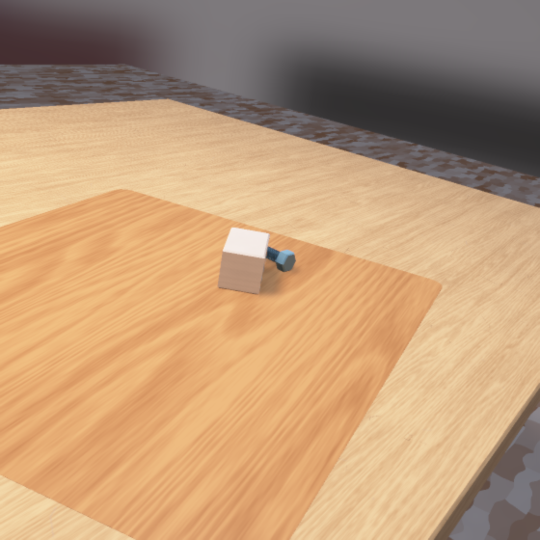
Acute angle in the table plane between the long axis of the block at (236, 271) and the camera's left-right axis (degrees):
86
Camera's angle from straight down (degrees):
68
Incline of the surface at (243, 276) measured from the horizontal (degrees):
90
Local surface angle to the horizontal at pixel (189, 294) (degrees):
0
